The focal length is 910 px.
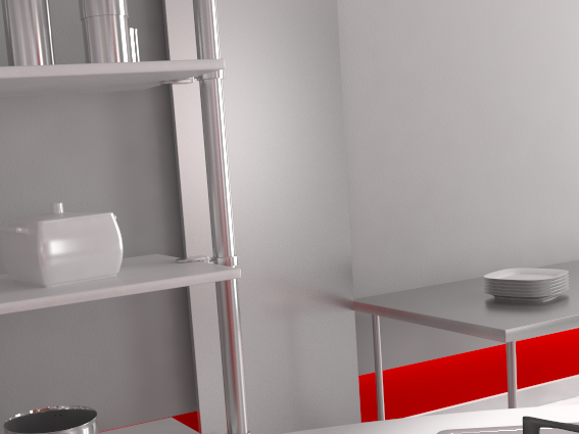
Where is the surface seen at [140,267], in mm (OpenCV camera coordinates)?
(-400, 134, 2406)

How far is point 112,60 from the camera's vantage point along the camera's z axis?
2.12 m

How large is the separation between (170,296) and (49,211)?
463mm

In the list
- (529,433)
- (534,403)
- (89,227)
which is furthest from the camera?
(534,403)

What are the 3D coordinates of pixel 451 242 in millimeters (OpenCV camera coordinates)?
(584, 95, 3352)

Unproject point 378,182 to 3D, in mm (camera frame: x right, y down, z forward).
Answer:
(302, -117, 3173)

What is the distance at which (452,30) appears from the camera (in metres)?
3.31

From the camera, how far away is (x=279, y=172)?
289 cm

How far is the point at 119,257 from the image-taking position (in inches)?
88.8

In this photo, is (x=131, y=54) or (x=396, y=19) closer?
(x=131, y=54)

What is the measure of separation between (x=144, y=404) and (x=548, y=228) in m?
1.76

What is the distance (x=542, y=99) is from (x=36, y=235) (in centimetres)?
216

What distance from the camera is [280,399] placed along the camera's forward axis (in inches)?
115

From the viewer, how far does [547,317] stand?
2593 millimetres

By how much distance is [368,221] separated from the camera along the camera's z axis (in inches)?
124

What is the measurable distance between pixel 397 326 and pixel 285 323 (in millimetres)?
513

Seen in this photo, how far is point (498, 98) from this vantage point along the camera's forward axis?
3.44 m

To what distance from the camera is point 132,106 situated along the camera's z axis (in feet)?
8.85

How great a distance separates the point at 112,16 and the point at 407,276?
156 centimetres

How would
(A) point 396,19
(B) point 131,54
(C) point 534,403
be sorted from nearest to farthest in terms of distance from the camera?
(B) point 131,54, (A) point 396,19, (C) point 534,403

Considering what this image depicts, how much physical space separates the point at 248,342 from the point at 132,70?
1085 mm

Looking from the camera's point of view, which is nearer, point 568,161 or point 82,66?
point 82,66
